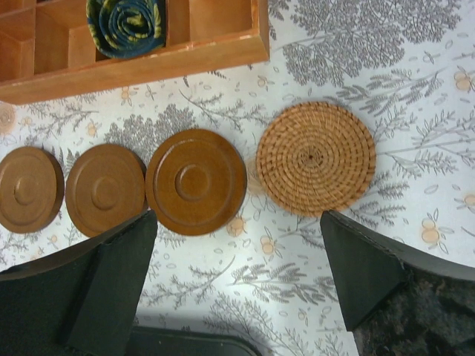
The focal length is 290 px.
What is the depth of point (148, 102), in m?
0.33
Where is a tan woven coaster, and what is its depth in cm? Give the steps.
Pixel: (315, 161)
Edges: (274, 201), (357, 118)
Size in the image = sqrt((357 - 274)**2 + (201 - 118)**2) = 117 px
Real size ~ 10.5 cm
Distance from the camera = focal length * real size / size in the image = 290 * 10.5 / 117 = 26.0 cm
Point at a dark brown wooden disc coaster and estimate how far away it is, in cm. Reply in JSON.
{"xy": [105, 185], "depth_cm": 32.8}
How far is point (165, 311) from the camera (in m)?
0.30
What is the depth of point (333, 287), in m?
0.26
